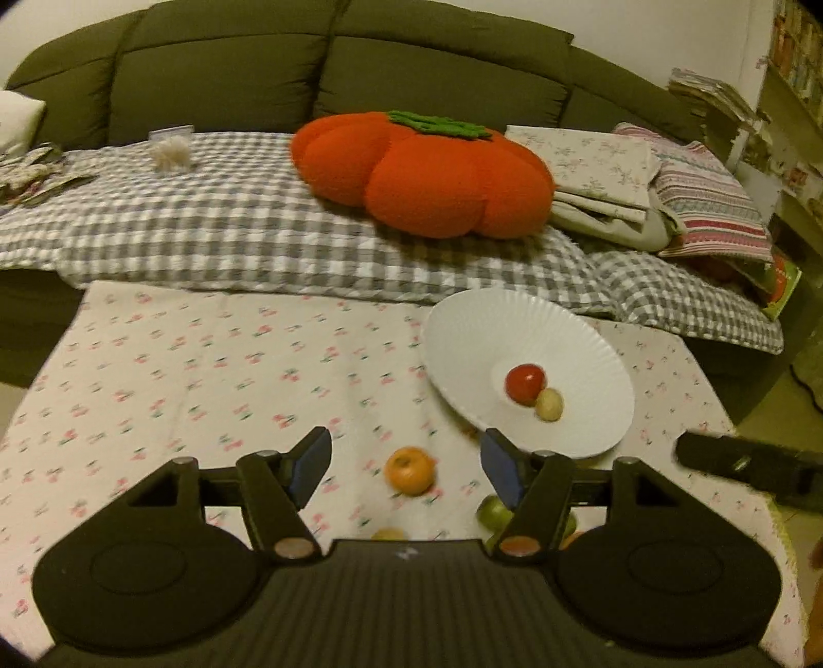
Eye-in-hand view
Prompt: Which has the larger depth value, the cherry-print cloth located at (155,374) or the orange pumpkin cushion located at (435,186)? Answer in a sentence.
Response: When the cherry-print cloth located at (155,374) and the orange pumpkin cushion located at (435,186) are compared by camera distance, the farther is the orange pumpkin cushion.

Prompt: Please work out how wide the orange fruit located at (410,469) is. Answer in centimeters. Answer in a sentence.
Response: The breadth of the orange fruit located at (410,469) is about 3.4 centimeters.

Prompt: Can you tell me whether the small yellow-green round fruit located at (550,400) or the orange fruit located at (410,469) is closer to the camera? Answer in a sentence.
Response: When the small yellow-green round fruit located at (550,400) and the orange fruit located at (410,469) are compared by distance to the camera, the closer is the orange fruit.

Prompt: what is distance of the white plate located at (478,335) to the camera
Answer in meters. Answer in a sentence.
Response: Looking through the camera, the white plate located at (478,335) is about 0.381 meters away.

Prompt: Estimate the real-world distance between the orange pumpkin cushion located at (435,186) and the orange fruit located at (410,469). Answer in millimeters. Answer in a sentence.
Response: The distance separating the orange pumpkin cushion located at (435,186) and the orange fruit located at (410,469) is roughly 280 millimeters.

